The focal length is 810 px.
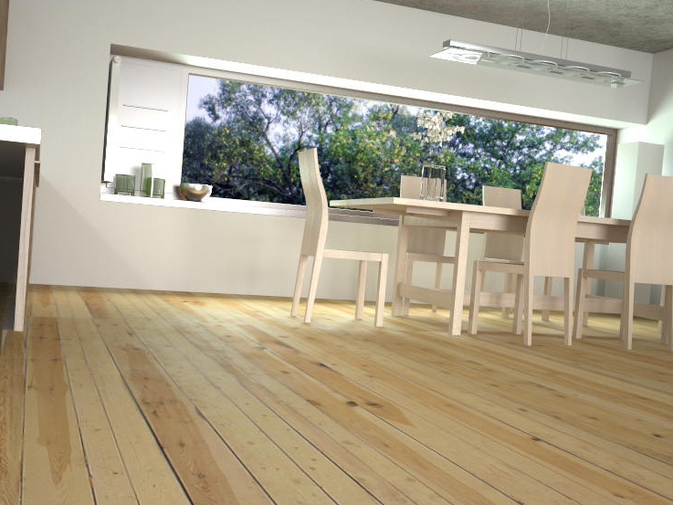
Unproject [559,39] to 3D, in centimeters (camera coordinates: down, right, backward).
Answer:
(-189, 198, -724)

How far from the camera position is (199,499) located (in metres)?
1.54

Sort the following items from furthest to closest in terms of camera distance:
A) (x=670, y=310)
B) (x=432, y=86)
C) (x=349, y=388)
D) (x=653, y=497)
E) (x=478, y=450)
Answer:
(x=432, y=86) > (x=670, y=310) > (x=349, y=388) > (x=478, y=450) > (x=653, y=497)

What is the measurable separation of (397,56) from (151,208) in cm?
238

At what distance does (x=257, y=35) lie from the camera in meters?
6.30

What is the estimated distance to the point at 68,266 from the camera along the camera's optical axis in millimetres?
5890

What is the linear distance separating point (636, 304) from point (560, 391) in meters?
2.67

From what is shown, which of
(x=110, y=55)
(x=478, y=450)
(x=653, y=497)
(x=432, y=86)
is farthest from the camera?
(x=432, y=86)

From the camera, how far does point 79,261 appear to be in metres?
5.92

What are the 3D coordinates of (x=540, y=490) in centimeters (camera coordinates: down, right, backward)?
(52, 45, -177)

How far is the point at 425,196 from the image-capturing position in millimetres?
5082

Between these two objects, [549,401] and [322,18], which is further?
[322,18]

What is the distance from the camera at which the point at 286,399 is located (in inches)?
99.0

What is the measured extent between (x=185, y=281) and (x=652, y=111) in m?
4.58

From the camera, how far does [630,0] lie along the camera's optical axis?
20.0 feet

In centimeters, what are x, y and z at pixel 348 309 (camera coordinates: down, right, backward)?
(41, 9, -582)

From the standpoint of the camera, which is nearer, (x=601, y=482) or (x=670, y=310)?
(x=601, y=482)

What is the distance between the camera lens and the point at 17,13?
5694 mm

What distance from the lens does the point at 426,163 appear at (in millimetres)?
7325

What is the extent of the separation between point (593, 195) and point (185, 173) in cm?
399

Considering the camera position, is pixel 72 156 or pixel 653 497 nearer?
pixel 653 497

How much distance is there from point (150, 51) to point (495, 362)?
3.77 metres

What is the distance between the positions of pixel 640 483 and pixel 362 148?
5429 mm
